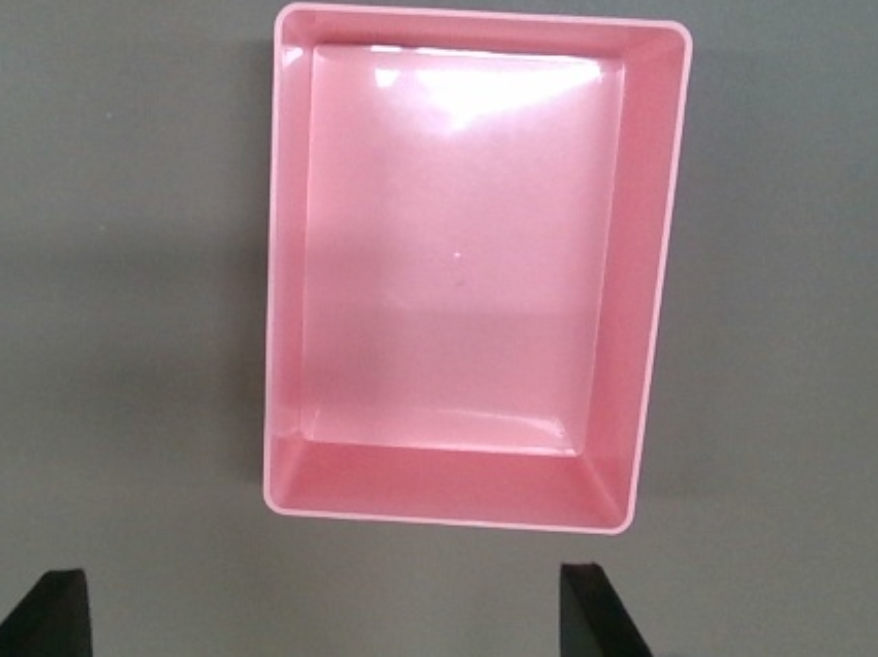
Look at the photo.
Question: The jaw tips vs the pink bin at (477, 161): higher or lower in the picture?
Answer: lower

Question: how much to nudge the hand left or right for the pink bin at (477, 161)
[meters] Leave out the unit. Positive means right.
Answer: 0.086

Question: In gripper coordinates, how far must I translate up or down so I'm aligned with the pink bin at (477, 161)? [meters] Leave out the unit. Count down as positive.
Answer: -0.103

